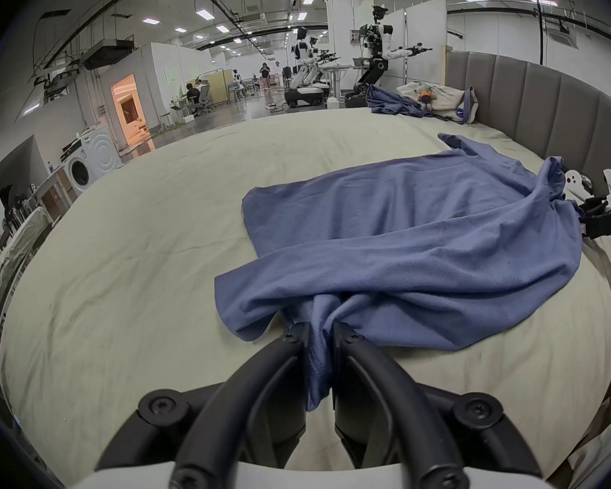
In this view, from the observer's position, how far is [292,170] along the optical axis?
0.353 metres

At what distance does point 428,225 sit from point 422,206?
0.060 metres

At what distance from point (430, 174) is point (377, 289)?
23.9 cm

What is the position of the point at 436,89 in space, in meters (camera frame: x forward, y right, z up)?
(0.635, 0.573, 0.690)

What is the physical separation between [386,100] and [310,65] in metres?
3.359

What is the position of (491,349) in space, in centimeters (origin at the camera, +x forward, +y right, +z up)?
(10.8, 14.4, -8.7)

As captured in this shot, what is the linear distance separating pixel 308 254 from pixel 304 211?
0.269 ft

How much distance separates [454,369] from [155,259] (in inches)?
13.14

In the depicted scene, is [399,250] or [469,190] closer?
[399,250]

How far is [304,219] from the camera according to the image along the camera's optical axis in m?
0.234

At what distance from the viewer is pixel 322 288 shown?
0.146m

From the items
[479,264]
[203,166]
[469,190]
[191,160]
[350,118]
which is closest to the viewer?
[479,264]

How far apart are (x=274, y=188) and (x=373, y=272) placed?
0.202 meters

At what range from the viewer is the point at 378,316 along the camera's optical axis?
0.449 feet

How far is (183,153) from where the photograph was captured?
58.7cm

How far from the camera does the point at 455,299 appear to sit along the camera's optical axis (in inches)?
5.22

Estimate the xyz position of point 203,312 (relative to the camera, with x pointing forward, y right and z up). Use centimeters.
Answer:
(17.3, -9.4, -6.3)

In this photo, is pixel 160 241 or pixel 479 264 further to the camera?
pixel 160 241

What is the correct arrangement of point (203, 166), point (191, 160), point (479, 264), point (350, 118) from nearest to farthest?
point (479, 264) → point (203, 166) → point (191, 160) → point (350, 118)

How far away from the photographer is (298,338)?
92 millimetres

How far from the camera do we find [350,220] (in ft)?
0.738

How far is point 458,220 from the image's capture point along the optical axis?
0.581 ft

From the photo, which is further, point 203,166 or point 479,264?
point 203,166
